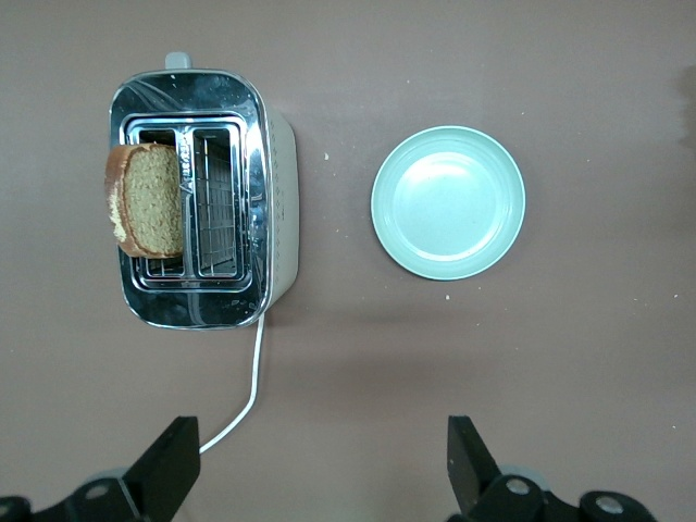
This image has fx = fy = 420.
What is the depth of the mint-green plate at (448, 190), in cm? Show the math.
Actual span ≈ 19.7 cm
Edges: (393, 257), (502, 148)
Apparent span = √((502 - 393)² + (257 - 148)²) = 154 px
Distance = focal length × actual span / apparent span = 420 × 19.7 / 154 = 53.7 cm
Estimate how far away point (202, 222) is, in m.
0.41
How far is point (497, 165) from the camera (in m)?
0.54
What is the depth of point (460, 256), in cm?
56.8
